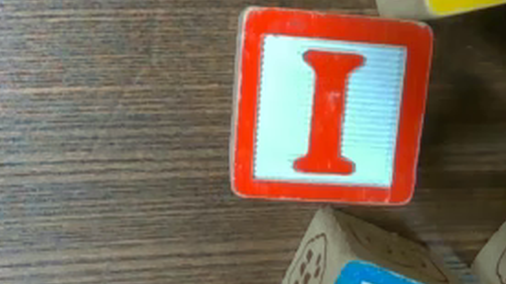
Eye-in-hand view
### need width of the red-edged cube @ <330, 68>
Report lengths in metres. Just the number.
0.030

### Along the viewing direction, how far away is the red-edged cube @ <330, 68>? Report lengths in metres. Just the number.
0.092

